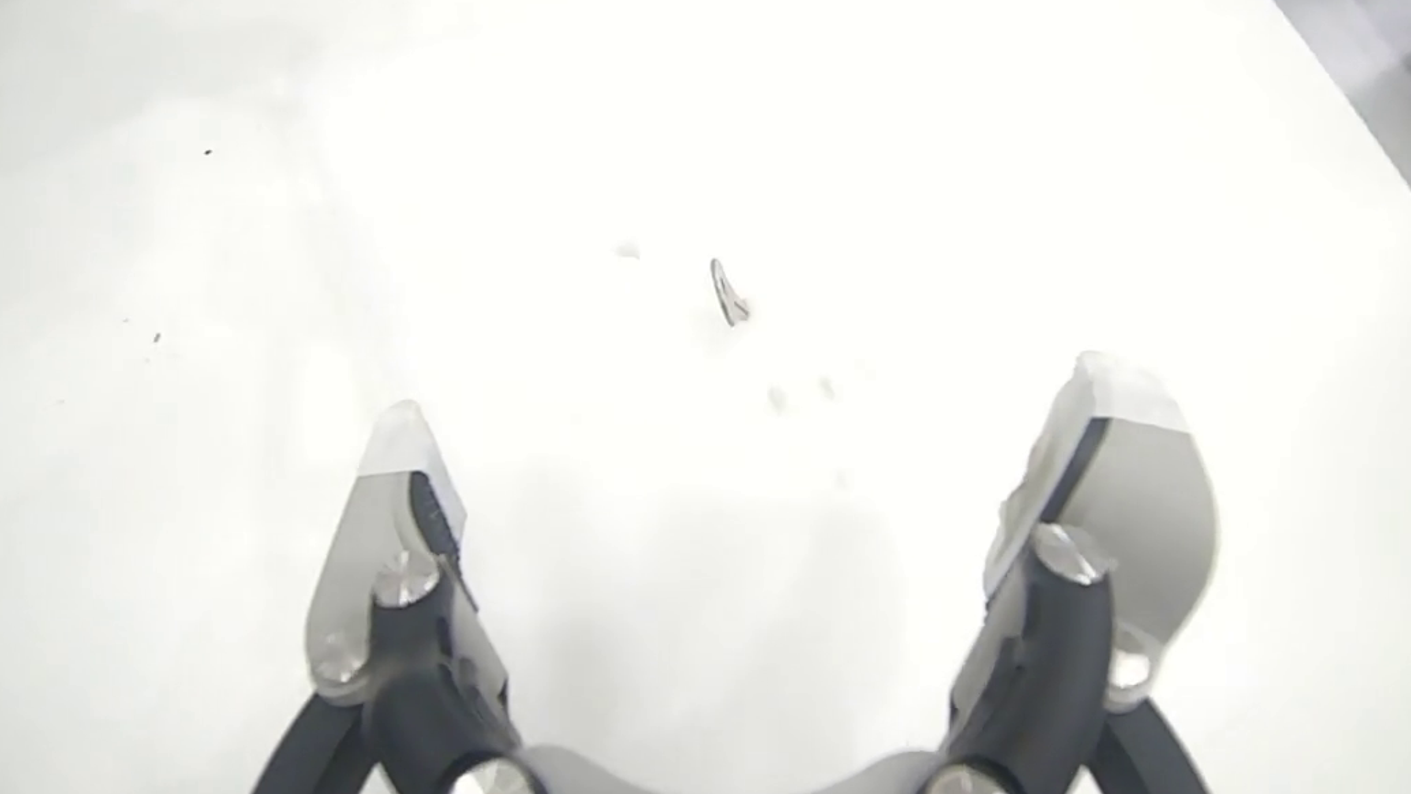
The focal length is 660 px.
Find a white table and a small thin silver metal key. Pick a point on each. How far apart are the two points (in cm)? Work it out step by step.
White table: pixel (923, 25), depth ≈ 27.1 cm
Small thin silver metal key: pixel (730, 293), depth ≈ 20.5 cm
Difference in the image plane ≈ 14.7 cm
Depth difference = 27.1 - 20.5 = 6.6 cm
Total distance = sqrt(difference in the image plane^2 + depth difference^2) = sqrt(14.7^2 + 6.6^2) = 16.1 cm
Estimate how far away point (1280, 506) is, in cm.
22.2
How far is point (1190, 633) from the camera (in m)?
0.198
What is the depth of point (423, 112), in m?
0.209
